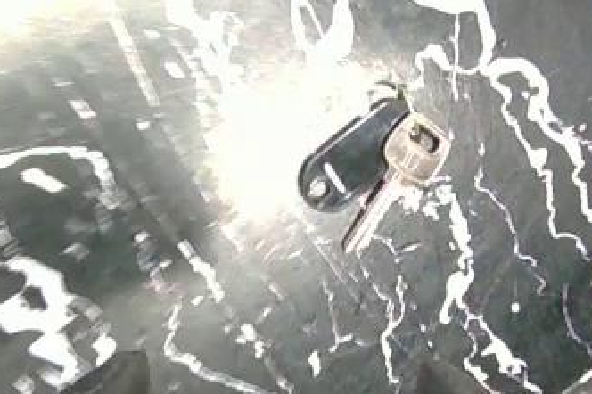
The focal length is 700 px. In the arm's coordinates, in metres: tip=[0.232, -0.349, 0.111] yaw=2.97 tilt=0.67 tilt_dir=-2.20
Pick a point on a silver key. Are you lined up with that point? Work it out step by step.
Silver key: at (416, 148)
Going straight down, the gripper lands at: (190, 267)
Offset right in the image ≈ 0.082 m
Offset up in the image ≈ 0.039 m
Image right, in the arm's axes = (cos(yaw), sin(yaw)) = (cos(2.97), sin(2.97)) = (-0.985, 0.171)
Image up, in the arm's axes = (-sin(yaw), cos(yaw)) = (-0.171, -0.985)
Move = offset right × image right + offset up × image up = 0.082 × (-0.985, 0.171) + 0.039 × (-0.171, -0.985) = (-0.087, -0.024) m
New position = tip + move = (0.232, -0.349) + (-0.087, -0.024) = (0.145, -0.373) m
Distance to move = √((-0.087)² + (-0.024)²) = 0.090 m
Lined up (within 0.02 m)? 0.090 ≥ 0.02, so no
